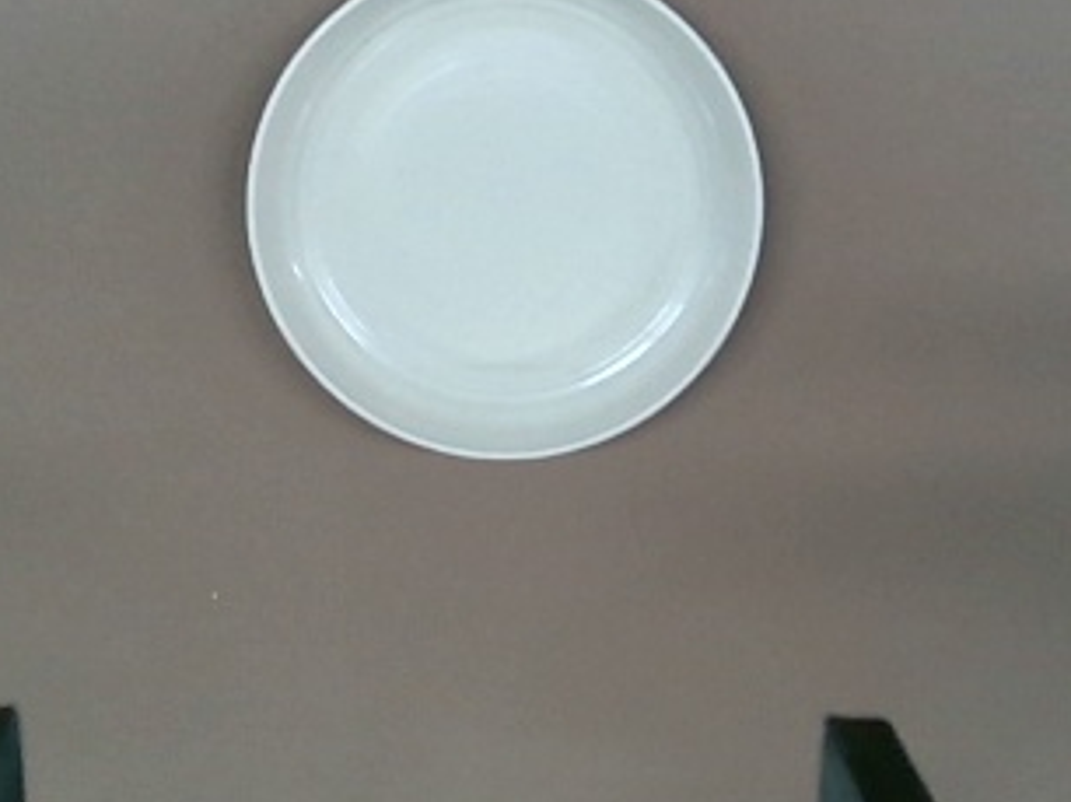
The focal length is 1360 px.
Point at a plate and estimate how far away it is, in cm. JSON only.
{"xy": [502, 159], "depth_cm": 53.7}
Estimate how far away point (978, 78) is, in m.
0.53
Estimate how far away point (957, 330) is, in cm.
55.3
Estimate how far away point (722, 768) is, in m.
0.59
